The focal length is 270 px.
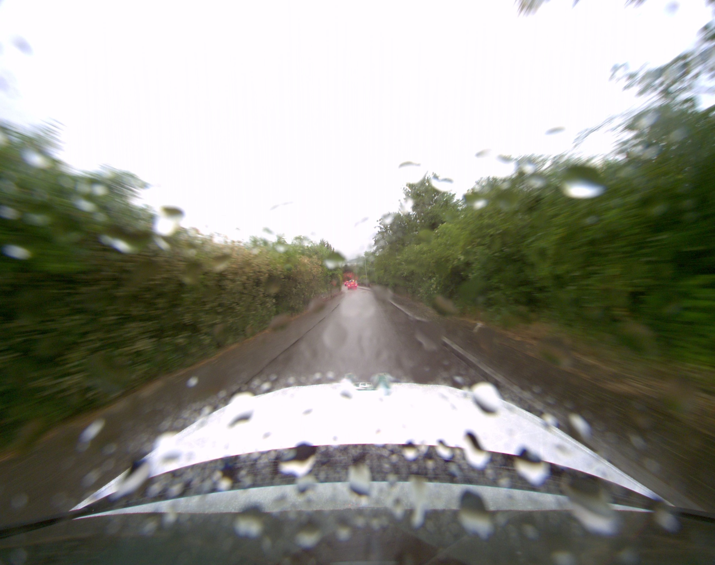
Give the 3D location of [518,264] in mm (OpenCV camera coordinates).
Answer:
(3666, -390, 6275)

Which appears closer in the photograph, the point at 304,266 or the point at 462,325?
the point at 462,325

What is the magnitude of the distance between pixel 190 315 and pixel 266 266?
3.71 metres

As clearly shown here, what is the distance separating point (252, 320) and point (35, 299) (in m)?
5.26

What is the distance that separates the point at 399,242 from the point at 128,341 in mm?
20632

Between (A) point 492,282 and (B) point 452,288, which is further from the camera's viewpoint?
(B) point 452,288

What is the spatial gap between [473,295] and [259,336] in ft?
22.6

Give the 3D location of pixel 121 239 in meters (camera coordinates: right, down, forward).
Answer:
(-2.54, -0.43, 2.82)

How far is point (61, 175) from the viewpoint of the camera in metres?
2.37

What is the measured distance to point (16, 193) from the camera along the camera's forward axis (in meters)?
2.08

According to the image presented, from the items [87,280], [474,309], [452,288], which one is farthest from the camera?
[452,288]

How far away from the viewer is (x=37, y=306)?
105 inches

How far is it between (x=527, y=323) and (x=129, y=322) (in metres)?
7.32

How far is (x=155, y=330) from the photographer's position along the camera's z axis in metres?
4.06

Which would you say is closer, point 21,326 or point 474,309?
point 21,326

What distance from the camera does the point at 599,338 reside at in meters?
4.18

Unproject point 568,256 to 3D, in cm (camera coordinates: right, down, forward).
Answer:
(338, -39, 438)

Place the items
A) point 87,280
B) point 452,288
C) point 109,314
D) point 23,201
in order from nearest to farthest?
1. point 23,201
2. point 87,280
3. point 109,314
4. point 452,288

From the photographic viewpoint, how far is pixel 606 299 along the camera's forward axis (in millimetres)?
3931

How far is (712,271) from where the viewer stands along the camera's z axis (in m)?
3.29

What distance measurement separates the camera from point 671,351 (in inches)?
124

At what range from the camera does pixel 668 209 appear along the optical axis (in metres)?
3.22

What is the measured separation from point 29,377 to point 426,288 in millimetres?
12925
